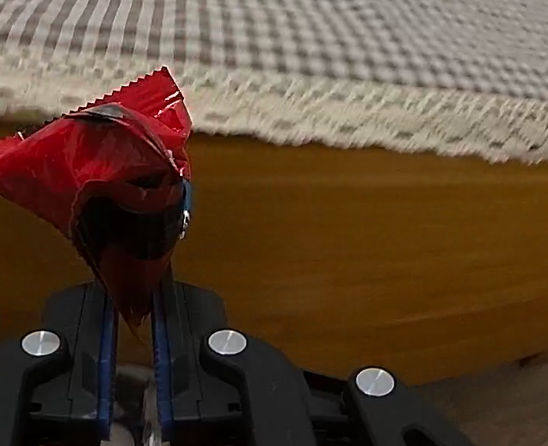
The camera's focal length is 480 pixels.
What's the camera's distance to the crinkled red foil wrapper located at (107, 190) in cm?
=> The crinkled red foil wrapper located at (107, 190) sits about 7.9 cm away.
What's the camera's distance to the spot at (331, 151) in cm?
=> The spot at (331, 151) sits about 22.2 cm away.
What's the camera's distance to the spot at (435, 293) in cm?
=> The spot at (435, 293) sits about 35.2 cm away.
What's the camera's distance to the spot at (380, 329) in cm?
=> The spot at (380, 329) sits about 38.2 cm away.
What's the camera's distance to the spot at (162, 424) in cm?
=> The spot at (162, 424) sits about 7.4 cm away.
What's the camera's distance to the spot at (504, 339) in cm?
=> The spot at (504, 339) sits about 49.0 cm away.
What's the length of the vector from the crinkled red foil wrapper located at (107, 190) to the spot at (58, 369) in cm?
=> Straight line: 3.3 cm.
